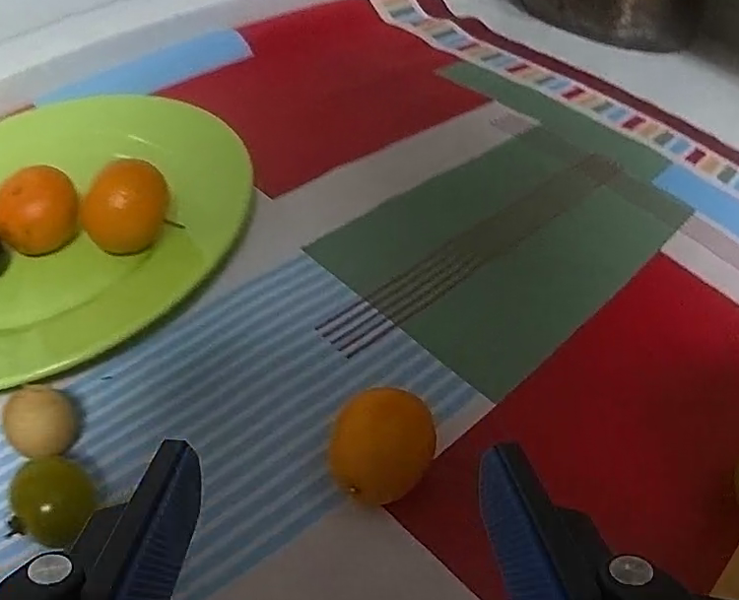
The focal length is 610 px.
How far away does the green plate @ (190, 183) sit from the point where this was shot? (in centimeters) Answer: 27.3 cm from the camera.
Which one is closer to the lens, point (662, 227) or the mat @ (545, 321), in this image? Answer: The mat @ (545, 321) is the nearer one.
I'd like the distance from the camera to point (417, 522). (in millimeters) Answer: It's roughly 175 mm from the lens.
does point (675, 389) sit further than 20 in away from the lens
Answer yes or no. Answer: No
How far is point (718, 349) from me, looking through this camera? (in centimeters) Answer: Maybe 22.9 cm.
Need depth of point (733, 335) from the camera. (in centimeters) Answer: It's roughly 23.4 cm from the lens.
